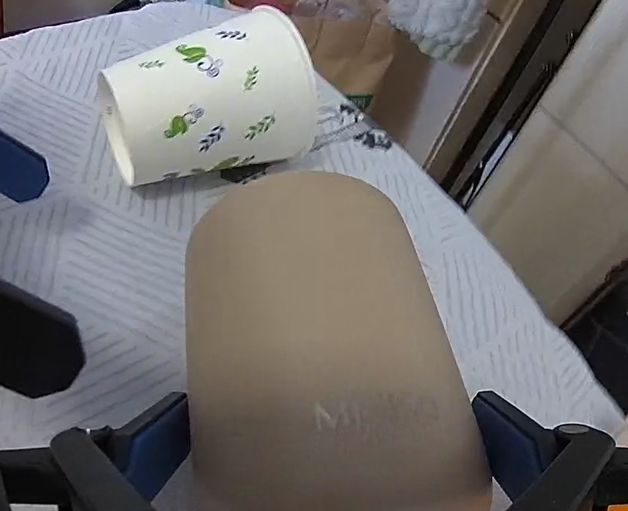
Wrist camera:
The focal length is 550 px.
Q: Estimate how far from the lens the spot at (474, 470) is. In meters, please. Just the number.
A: 0.103
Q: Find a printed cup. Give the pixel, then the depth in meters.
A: (209, 103), 0.211 m
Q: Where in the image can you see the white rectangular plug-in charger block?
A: No white rectangular plug-in charger block in this image.
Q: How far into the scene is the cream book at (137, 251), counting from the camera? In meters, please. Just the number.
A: Not in the image.
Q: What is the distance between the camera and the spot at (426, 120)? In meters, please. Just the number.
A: 1.164
